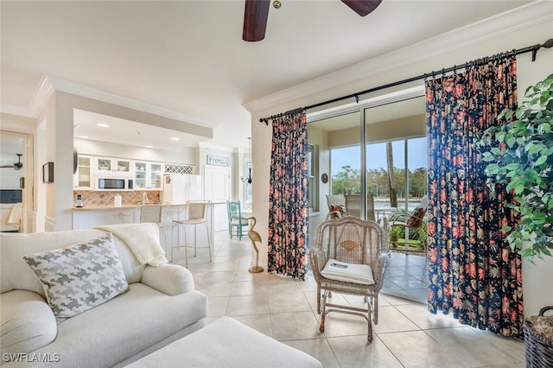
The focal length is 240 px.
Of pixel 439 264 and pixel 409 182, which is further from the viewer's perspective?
pixel 409 182

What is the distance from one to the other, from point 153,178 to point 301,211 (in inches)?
196

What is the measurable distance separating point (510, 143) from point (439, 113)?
1.02 m

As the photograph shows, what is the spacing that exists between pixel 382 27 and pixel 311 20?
67 centimetres

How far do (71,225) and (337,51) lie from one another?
4.15 m

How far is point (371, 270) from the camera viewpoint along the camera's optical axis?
7.57ft

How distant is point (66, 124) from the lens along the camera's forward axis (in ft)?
10.7

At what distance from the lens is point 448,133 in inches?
89.4

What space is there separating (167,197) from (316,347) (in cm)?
560

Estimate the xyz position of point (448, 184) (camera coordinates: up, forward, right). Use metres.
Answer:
(0.00, 2.25, 1.64)

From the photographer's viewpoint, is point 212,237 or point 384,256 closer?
point 384,256

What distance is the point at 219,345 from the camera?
124 centimetres

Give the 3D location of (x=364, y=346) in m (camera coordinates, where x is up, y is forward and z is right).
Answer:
(-1.34, 1.94, 0.72)

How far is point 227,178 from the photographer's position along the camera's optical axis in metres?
8.18

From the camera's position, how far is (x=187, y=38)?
2352 millimetres

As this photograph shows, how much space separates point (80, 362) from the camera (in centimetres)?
119

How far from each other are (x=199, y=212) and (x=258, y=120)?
6.43ft

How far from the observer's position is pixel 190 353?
117 cm

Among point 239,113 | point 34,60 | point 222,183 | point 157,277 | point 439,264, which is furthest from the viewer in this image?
point 222,183

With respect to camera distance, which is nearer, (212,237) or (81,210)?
(81,210)

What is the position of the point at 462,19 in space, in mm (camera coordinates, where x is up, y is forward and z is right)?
(1457, 2090, 1648)

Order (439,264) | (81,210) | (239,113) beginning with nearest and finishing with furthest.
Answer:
(439,264)
(81,210)
(239,113)

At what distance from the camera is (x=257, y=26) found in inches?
67.1
